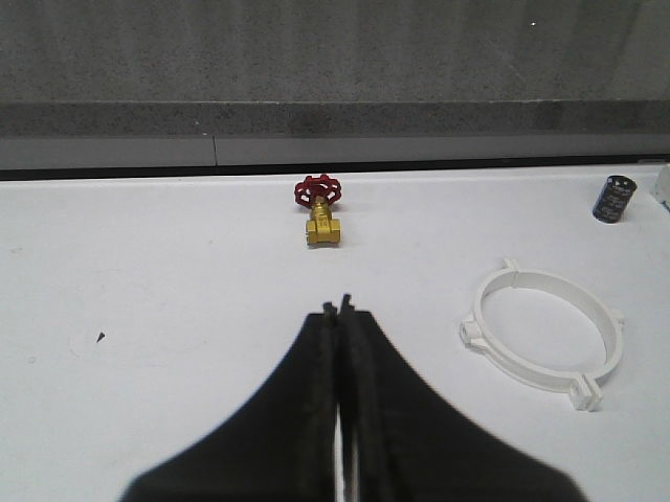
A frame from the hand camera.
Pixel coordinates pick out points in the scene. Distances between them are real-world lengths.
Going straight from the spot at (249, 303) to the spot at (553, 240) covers 32.9 cm.
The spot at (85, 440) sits 36.5 cm from the camera.
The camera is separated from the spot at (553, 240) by 55.5 cm.
